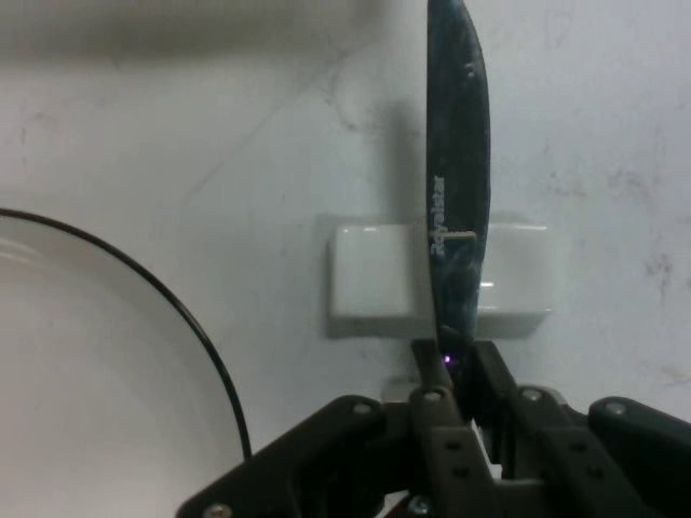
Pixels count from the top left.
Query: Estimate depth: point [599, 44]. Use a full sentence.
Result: The photo places point [599, 44] at a depth of 0.228 m.
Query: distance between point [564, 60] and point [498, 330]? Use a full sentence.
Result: A straight line from point [564, 60] to point [498, 330] would be 0.096 m long.
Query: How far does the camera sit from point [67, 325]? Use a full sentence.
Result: Point [67, 325] sits 0.218 m from the camera.
